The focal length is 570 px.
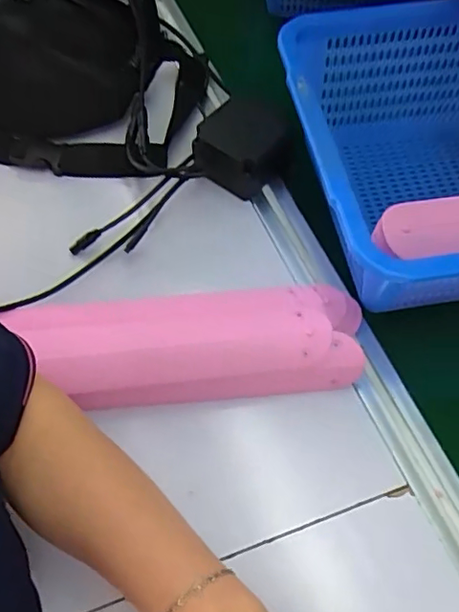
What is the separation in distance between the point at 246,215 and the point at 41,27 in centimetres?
27.1

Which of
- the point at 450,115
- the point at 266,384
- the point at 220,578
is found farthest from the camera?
the point at 450,115

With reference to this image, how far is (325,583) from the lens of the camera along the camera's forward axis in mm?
390

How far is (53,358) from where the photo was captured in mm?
429

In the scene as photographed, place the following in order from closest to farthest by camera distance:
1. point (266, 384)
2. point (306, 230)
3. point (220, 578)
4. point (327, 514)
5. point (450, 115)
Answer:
point (220, 578) < point (327, 514) < point (266, 384) < point (306, 230) < point (450, 115)

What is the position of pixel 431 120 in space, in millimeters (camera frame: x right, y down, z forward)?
(214, -194, 644)

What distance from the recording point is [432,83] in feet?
2.034

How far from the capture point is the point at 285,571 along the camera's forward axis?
39.5 centimetres

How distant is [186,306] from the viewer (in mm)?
485

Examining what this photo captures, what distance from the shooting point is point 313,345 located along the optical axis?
0.448 metres

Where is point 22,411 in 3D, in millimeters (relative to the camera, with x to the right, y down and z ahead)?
(-131, 67, 350)

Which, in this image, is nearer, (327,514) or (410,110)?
(327,514)

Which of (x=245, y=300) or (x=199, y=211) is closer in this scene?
(x=245, y=300)

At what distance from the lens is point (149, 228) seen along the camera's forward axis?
1.806 feet

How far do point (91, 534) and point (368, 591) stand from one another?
0.669 feet

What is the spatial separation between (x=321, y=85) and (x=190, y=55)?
151 mm

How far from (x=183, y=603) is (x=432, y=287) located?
1.023 ft

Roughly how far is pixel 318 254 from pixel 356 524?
25.7 centimetres

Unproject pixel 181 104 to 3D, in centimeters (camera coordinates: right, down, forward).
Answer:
(-5.6, -22.5, 67.7)

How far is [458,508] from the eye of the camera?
1.399ft

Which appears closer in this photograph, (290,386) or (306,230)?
(290,386)

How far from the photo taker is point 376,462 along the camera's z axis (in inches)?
17.11

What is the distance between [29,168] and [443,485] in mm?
489
